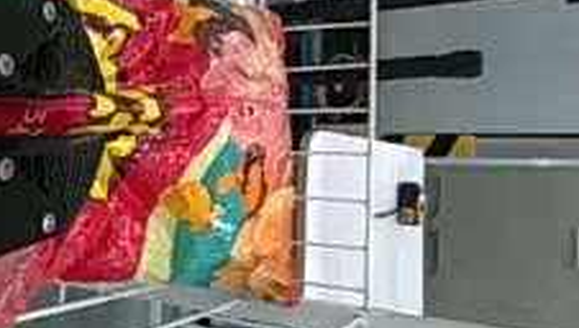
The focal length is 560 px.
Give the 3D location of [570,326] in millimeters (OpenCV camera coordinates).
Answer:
(859, 495, 1744)

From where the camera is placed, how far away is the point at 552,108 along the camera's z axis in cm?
177.3

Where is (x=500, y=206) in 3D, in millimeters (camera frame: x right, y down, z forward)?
(696, 137, 1849)

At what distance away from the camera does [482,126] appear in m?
1.861

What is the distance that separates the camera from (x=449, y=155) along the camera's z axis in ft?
6.283

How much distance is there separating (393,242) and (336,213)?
0.843 feet

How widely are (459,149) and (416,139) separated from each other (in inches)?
6.04

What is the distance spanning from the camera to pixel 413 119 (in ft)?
6.437

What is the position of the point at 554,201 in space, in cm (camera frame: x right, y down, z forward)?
(83.7, 11.5, 176.7)

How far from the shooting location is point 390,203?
104.7 cm

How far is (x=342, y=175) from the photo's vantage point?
871 millimetres

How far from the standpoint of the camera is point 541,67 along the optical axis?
1.781 meters

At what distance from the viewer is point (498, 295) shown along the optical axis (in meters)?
1.848

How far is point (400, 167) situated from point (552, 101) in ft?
3.135

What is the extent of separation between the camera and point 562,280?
5.756ft

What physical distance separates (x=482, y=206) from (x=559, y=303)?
36.7 cm

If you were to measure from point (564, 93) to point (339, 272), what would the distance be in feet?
4.112
